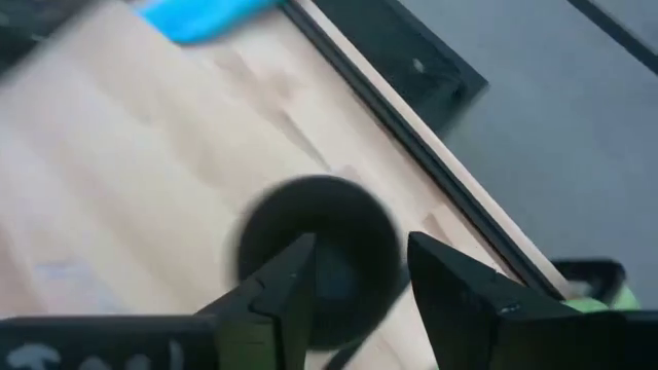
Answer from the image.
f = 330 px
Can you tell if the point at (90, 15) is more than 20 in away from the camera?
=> No.
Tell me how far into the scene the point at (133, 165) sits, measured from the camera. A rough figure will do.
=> About 0.30 m.
